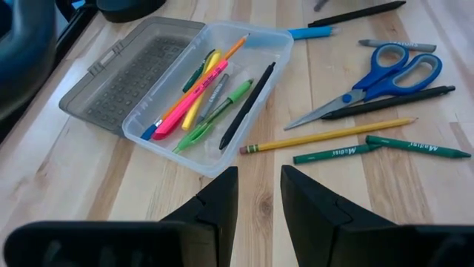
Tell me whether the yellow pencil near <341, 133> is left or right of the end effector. right
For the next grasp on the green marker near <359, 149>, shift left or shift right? right
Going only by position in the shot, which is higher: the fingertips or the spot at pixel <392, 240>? The fingertips
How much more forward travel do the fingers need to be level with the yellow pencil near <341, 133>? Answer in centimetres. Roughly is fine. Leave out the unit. 15
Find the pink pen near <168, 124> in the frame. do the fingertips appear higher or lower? Lower
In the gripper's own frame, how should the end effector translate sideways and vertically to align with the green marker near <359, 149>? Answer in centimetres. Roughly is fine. right by 11 / down by 4
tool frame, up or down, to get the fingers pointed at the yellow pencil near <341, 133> down
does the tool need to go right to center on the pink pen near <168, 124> No
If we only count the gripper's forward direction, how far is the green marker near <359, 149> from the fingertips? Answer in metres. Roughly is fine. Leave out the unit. 0.13
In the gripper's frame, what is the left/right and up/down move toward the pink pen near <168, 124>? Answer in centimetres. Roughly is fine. left by 10 / down by 3
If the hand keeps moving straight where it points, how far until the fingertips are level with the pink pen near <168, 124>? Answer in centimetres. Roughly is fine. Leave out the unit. 18
